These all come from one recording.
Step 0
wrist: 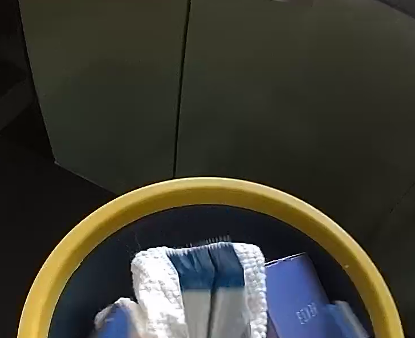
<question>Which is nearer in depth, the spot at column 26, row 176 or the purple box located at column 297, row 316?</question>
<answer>The purple box located at column 297, row 316 is in front.</answer>
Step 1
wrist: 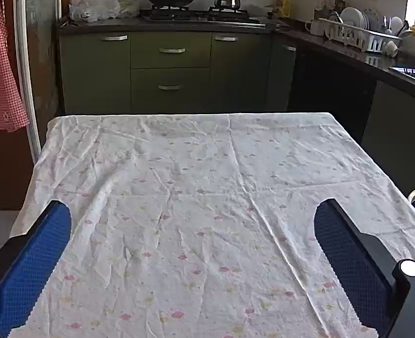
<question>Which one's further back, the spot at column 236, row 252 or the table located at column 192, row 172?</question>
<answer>The table located at column 192, row 172, by depth.</answer>
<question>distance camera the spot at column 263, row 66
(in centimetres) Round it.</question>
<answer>I'd say 182 cm.</answer>
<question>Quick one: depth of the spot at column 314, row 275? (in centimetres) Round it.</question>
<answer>About 32 cm from the camera.</answer>
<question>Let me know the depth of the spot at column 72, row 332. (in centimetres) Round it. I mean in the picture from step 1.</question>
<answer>Roughly 24 cm.</answer>
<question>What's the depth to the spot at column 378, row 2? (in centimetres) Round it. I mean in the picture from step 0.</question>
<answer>Estimated at 35 cm.</answer>
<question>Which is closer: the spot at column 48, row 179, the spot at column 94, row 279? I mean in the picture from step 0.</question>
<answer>The spot at column 94, row 279 sits closer.</answer>
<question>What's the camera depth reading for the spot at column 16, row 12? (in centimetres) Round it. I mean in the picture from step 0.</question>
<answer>63 cm or so.</answer>
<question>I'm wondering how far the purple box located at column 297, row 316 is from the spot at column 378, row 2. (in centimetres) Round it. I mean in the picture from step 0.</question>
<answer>I get 36 cm.</answer>
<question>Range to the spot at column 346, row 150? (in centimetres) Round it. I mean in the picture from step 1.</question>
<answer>58 cm from the camera.</answer>
